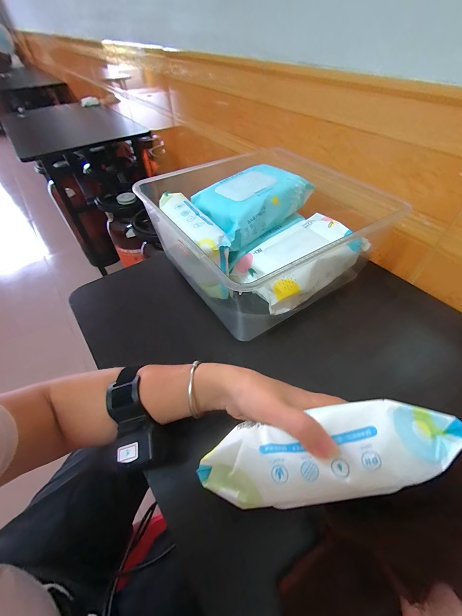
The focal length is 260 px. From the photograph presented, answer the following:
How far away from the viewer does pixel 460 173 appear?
1.154 ft

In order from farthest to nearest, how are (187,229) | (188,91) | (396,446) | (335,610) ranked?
(188,91) > (187,229) > (335,610) > (396,446)

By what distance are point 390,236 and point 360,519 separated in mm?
432

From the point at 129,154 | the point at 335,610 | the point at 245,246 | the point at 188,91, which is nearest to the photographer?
the point at 335,610

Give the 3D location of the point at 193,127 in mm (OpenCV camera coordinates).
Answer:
(-138, -670, 954)

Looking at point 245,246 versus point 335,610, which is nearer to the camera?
point 335,610

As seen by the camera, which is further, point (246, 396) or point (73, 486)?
point (73, 486)

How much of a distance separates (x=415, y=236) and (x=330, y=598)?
47.6 centimetres

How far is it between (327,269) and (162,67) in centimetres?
93.1

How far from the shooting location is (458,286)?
0.413 m

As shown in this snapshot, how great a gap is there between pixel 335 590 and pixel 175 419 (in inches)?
7.28

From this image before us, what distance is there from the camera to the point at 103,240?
1.530m

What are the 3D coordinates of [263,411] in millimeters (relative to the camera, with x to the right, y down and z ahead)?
(27, 84, 209)

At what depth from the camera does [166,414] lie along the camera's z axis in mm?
263

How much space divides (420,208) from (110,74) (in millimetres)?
2137

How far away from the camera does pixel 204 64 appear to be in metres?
0.682

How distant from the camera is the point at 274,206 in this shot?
1.380ft

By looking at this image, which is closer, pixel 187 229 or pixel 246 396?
pixel 246 396

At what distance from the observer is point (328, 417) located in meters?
0.197

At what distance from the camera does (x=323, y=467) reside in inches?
6.94

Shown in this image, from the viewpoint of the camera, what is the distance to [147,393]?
0.849 ft

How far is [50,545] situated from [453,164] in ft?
2.510

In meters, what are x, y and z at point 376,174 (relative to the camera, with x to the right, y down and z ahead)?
(0.260, -0.239, 0.460)
